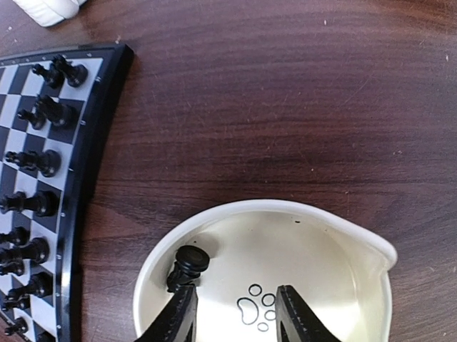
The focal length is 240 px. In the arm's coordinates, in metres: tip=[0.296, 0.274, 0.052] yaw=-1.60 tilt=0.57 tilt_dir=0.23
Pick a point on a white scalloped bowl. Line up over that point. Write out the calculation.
White scalloped bowl: pixel (270, 244)
Where the gripper would land: (244, 277)
Error right in the image: about 0.014 m
Error up in the image: about 0.018 m
Image right, in the arm's axes = (cos(yaw), sin(yaw)) = (cos(-1.60), sin(-1.60)) = (-0.029, -1.000)
Image up, in the arm's axes = (-sin(yaw), cos(yaw)) = (1.000, -0.029)
Move = error right * image right + error up * image up = 0.014 * (-0.029, -1.000) + 0.018 * (1.000, -0.029) = (0.018, -0.015) m
New position = tip + move = (0.296, 0.274) + (0.018, -0.015) = (0.314, 0.259) m
Length of the move = sqrt(0.018^2 + (-0.015)^2) = 0.023 m
Already lined up (within 0.02 m)? 0.023 >= 0.02, so no
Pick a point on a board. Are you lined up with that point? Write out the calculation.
Board: pixel (53, 315)
Where the gripper would land: (244, 277)
Error right in the image: about -0.147 m
Error up in the image: about -0.052 m
Image right, in the arm's axes = (cos(yaw), sin(yaw)) = (cos(-1.60), sin(-1.60)) = (-0.029, -1.000)
Image up, in the arm's axes = (-sin(yaw), cos(yaw)) = (1.000, -0.029)
Move = error right * image right + error up * image up = -0.147 * (-0.029, -1.000) + (-0.052) * (1.000, -0.029) = (-0.048, 0.149) m
New position = tip + move = (0.296, 0.274) + (-0.048, 0.149) = (0.248, 0.423) m
Length of the move = sqrt((-0.048)^2 + 0.149^2) = 0.157 m
Lined up (within 0.02 m)? 0.157 >= 0.02, so no
